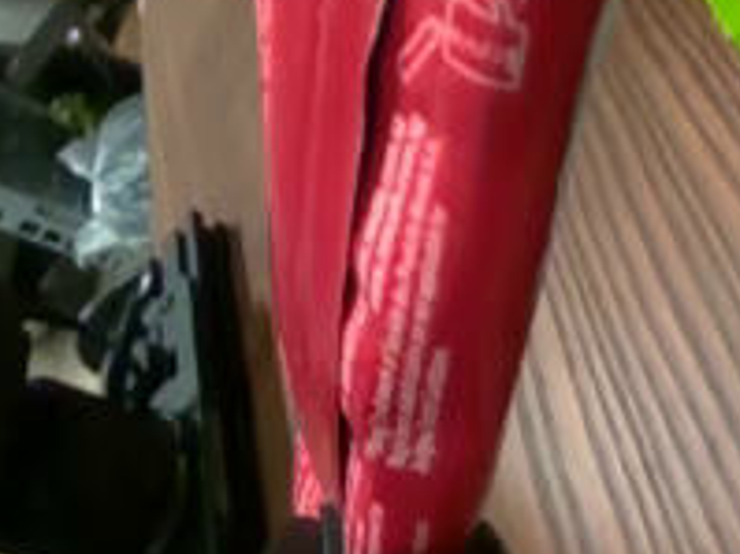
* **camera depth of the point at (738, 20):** 13.6 inches
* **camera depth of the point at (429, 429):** 3.1 inches
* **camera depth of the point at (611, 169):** 14.8 inches
